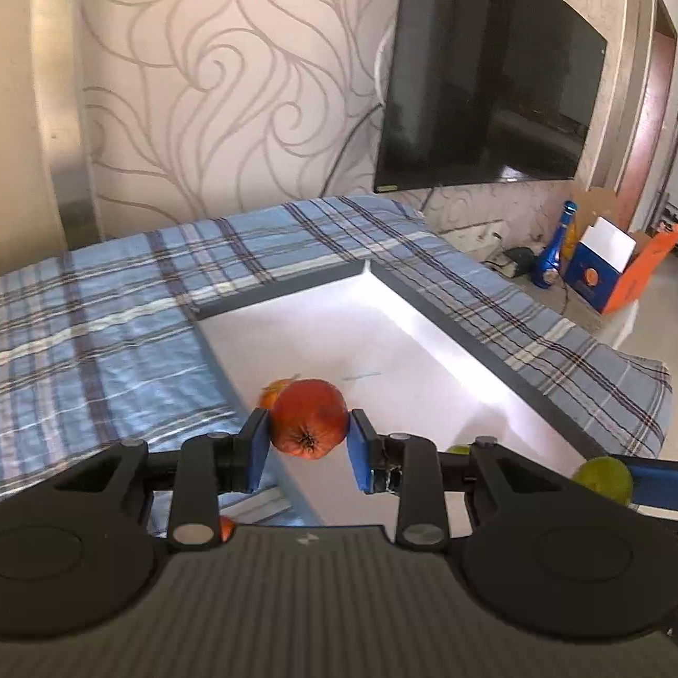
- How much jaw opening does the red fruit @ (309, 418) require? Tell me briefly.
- It measures about 28 millimeters.
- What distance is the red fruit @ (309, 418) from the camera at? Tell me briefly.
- Around 134 millimeters.
